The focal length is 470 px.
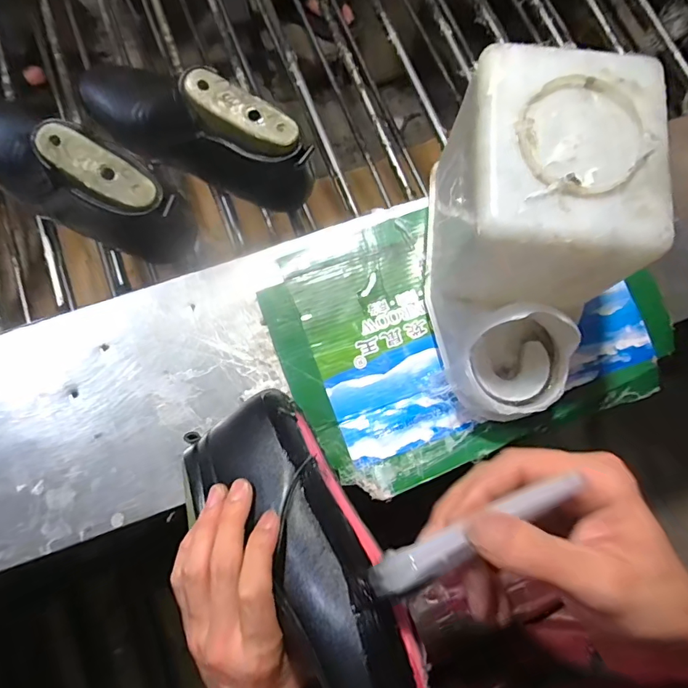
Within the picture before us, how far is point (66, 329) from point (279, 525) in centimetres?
30.9

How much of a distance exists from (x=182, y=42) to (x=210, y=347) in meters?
0.913

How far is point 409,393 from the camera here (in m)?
0.434

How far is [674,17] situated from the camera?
0.811m

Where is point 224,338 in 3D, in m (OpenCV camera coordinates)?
(-0.115, -0.005, 0.450)

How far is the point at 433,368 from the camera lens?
0.435 metres

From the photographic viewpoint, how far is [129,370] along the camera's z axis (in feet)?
1.464

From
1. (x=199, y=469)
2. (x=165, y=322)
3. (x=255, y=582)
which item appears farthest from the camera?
(x=165, y=322)

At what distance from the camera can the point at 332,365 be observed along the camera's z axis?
0.438 m

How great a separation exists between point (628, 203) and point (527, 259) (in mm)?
69

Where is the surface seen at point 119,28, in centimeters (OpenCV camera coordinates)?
(-43.0, -60.5, 92.1)

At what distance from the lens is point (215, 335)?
0.451 m

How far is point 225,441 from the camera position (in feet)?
1.198

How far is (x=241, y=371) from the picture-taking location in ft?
1.453

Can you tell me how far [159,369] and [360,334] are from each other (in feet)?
0.637

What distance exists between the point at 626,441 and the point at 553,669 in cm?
99.8

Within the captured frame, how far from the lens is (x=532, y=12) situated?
641mm

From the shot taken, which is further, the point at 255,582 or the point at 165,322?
the point at 165,322

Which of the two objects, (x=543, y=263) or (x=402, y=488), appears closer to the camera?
(x=543, y=263)

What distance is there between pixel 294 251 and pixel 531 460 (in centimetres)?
31.1

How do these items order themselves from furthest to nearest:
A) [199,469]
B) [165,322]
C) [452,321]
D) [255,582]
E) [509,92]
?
[165,322]
[452,321]
[199,469]
[509,92]
[255,582]

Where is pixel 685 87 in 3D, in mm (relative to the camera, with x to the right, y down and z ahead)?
(458, -343, 624)

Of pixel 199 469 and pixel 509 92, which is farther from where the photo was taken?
pixel 199 469
